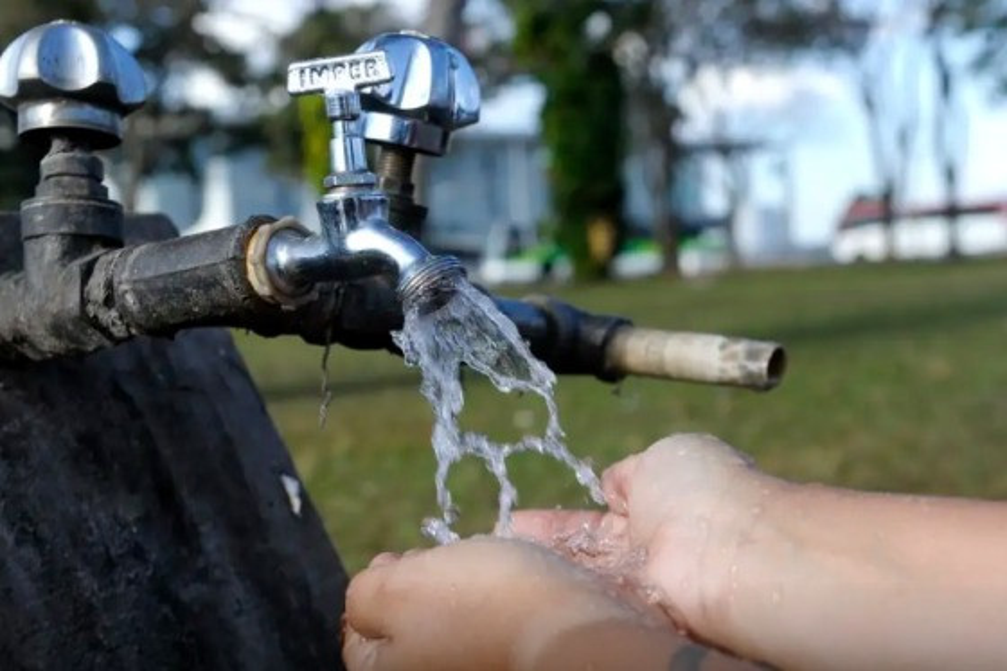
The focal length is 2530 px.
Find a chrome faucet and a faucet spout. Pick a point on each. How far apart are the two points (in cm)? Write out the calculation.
Chrome faucet: pixel (347, 202), depth ≈ 102.6 cm
Faucet spout: pixel (362, 261), depth ≈ 102.2 cm
Offset across the image ≈ 2.5 cm
Depth offset = 102.6 − 102.2 = 0.4 cm
Straight-line distance = √(offset across the image² + depth offset²) = √(2.5² + 0.4²) = 2.5 cm
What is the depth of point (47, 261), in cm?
113.6
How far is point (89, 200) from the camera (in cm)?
115.3
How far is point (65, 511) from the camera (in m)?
1.160
